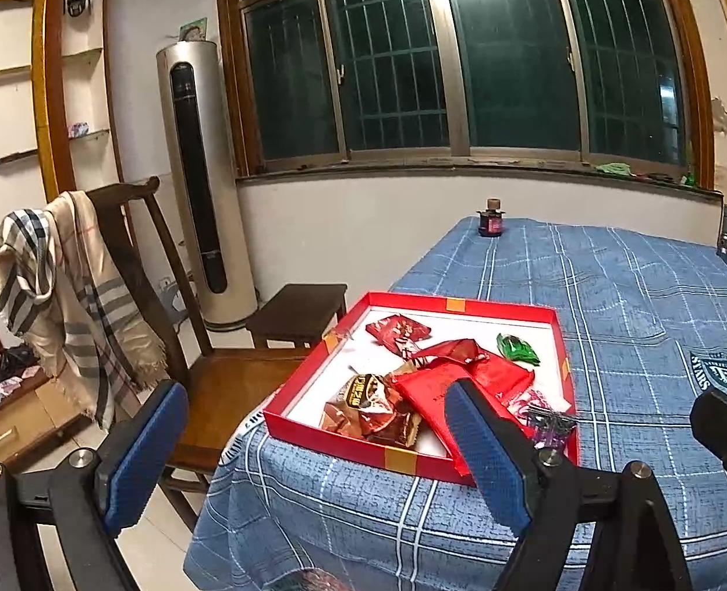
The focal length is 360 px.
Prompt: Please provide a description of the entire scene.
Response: The photo shows an indoor room with a table covered by a blue checkered cloth, on which rest a shallow red box of wrapped items and a small dark jar. To the left are a wooden chair with a plaid scarf over its back, a dark stool and a tall cylindrical appliance. Dark windows with bars line the far wall, and gripper fingers with blue pads appear in the foreground.

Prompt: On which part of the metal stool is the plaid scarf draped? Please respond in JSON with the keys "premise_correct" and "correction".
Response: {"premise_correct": false, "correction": "The plaid scarf is draped over the back of a wooden chair, not on a metal stool."}

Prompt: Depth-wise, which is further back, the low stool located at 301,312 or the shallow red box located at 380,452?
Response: the low stool

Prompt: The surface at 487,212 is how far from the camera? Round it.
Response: approximately 83 cm

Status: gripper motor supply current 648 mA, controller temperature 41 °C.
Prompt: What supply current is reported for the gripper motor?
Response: 648 mA

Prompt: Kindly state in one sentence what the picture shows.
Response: The picture shows a gripper in front of a shallow red box of wrapped items on a table with a blue checkered cloth, in a room with a wooden chair and dark windows.

